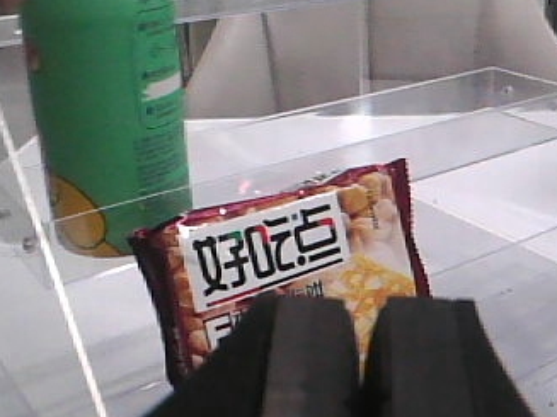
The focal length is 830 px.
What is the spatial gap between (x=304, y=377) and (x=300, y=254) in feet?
0.933

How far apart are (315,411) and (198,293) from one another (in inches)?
10.66

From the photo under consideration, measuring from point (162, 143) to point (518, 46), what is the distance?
76.8 centimetres

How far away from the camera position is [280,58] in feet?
3.513

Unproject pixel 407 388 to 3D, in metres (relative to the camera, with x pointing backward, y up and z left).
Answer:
(-0.090, -0.019, -0.014)

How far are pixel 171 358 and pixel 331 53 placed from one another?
0.757 meters

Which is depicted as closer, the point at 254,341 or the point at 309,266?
the point at 254,341

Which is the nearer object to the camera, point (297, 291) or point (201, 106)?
point (297, 291)

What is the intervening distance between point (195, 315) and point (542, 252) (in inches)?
12.69

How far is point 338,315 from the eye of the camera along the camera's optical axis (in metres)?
0.110

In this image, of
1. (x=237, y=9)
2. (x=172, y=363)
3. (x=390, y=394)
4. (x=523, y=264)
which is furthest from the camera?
(x=523, y=264)

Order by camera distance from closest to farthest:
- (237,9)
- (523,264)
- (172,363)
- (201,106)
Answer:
(172,363), (237,9), (523,264), (201,106)

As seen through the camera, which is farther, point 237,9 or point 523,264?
point 523,264

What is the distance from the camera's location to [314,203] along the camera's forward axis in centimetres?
38.4

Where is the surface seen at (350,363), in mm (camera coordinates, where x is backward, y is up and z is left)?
(-100, -18, -9)

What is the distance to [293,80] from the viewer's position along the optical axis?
1079mm

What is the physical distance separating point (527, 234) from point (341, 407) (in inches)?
22.09

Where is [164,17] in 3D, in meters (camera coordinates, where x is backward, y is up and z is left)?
(-0.367, 0.083, 0.049)

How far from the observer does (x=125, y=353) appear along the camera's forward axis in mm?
510

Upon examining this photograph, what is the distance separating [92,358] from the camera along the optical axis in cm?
50.8

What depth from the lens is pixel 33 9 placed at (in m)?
0.359

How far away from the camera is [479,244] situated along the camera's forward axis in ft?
1.993

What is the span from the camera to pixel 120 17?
1.161ft
